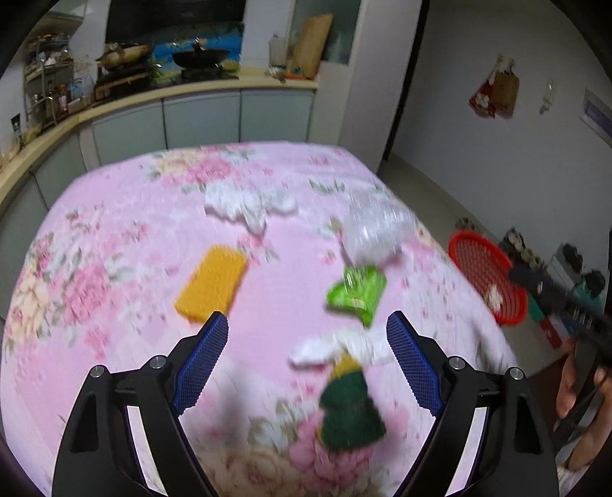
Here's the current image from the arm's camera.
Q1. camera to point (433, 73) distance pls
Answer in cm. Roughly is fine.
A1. 146 centimetres.

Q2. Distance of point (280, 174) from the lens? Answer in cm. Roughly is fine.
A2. 37 centimetres.

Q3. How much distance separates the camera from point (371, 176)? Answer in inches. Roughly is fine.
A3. 17 inches from the camera.

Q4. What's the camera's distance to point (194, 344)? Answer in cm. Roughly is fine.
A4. I'd estimate 8 centimetres.

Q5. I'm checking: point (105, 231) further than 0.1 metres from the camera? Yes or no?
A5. yes

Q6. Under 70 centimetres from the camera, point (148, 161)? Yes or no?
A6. yes

